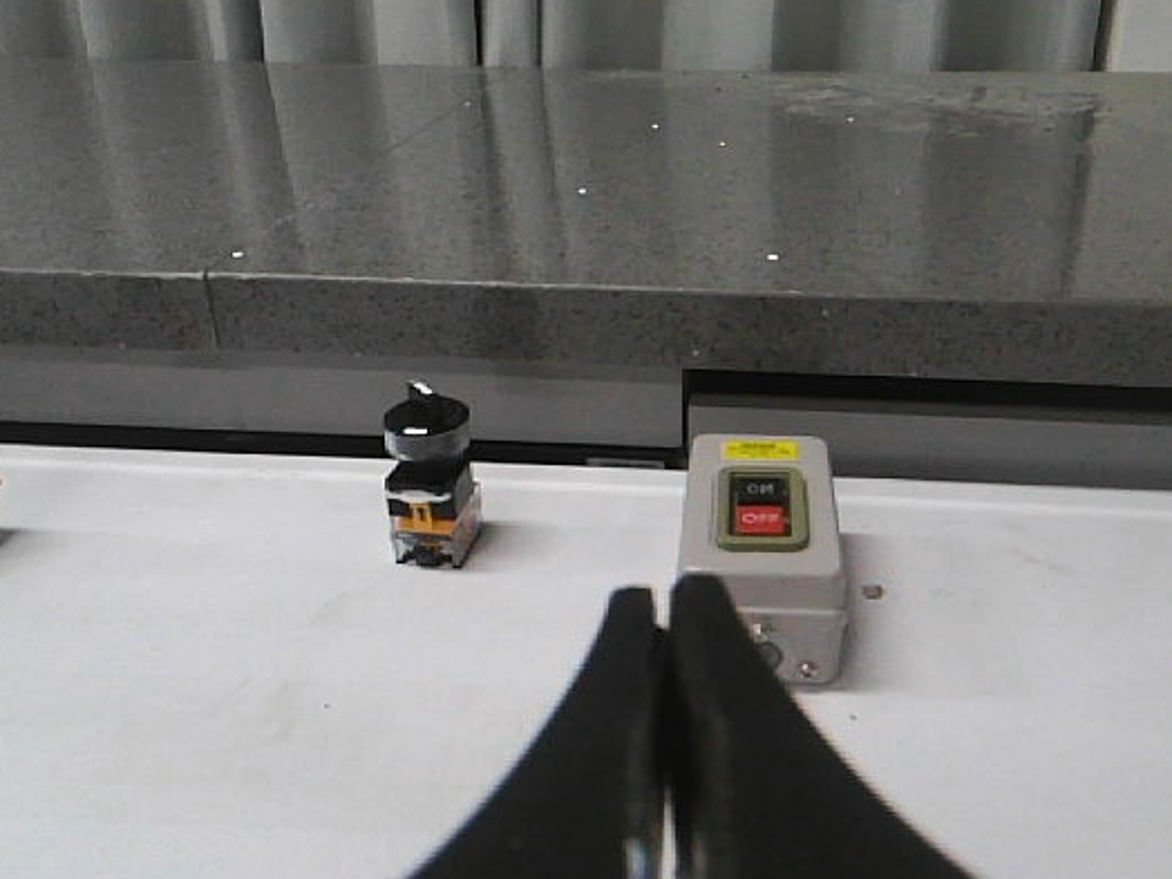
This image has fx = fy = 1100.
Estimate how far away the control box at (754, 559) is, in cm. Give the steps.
Physical span ≈ 5.5 cm
Endpoints: (678, 559), (839, 559)
Span in pixels = 839 - 678 = 161 px
Depth = focal length × physical span / span in pixels = 1100 × 5.5 / 161 = 37.6 cm
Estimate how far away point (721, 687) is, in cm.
8.9
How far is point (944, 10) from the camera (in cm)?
103.7
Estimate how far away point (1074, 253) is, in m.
0.536
